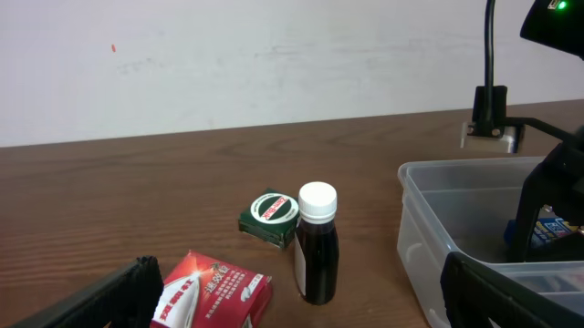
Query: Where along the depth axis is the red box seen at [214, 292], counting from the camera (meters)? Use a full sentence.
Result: The camera is separated from the red box seen at [214, 292] by 0.244 m.
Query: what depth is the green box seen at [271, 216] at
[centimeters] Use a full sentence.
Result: The green box seen at [271, 216] sits 33.8 cm from the camera.
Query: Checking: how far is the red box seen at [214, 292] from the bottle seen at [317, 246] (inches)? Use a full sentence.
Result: The straight-line distance between the red box seen at [214, 292] and the bottle seen at [317, 246] is 3.7 in.
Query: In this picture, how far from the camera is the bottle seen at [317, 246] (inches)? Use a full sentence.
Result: Looking through the camera, the bottle seen at [317, 246] is about 9.3 in away.
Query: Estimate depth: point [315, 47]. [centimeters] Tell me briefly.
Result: The distance between the lens and point [315, 47] is 54.3 cm.
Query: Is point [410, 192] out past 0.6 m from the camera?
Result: no
